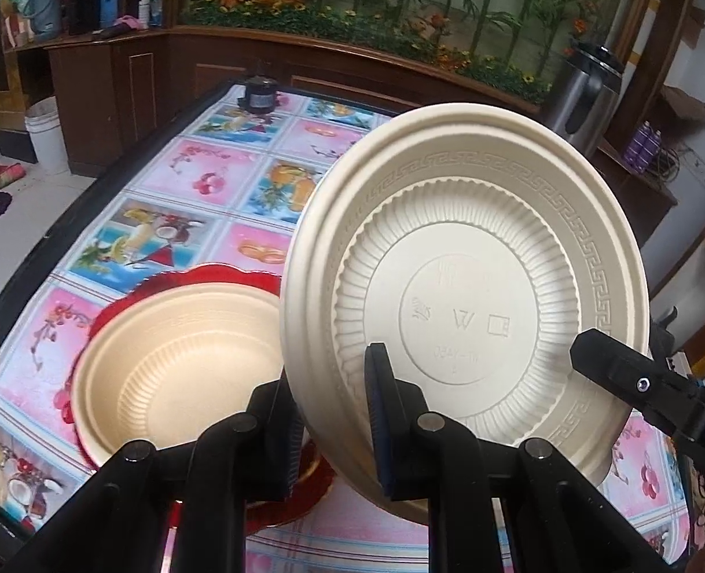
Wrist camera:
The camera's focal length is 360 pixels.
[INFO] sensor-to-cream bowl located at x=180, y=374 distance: 22.0 centimeters
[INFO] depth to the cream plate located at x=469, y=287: 15.0 centimeters
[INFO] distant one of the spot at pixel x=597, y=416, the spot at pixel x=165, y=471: the spot at pixel x=597, y=416
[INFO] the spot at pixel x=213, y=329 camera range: 23.4 centimeters
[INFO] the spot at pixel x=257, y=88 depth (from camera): 52.1 centimeters
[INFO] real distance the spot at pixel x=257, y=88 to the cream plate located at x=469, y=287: 54.1 centimeters
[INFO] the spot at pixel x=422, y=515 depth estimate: 9.2 centimeters
